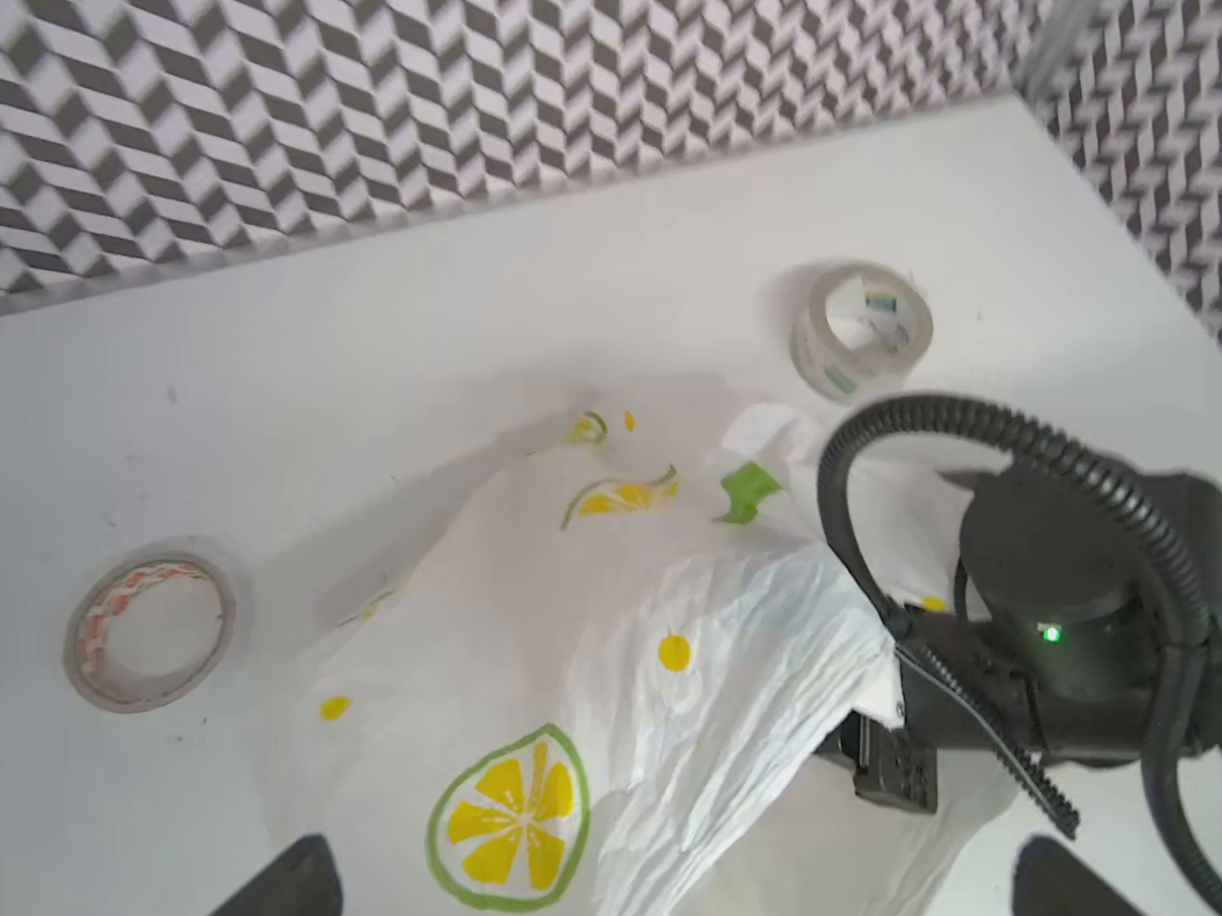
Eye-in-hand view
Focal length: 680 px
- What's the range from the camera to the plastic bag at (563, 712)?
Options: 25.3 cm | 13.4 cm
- 25.3 cm
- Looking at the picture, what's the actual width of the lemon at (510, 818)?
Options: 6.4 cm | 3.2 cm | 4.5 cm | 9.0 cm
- 6.4 cm
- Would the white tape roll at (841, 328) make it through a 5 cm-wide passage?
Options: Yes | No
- No
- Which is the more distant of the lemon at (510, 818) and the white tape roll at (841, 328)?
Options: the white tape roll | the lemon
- the white tape roll
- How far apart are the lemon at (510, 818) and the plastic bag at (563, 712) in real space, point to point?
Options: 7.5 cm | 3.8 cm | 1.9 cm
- 3.8 cm
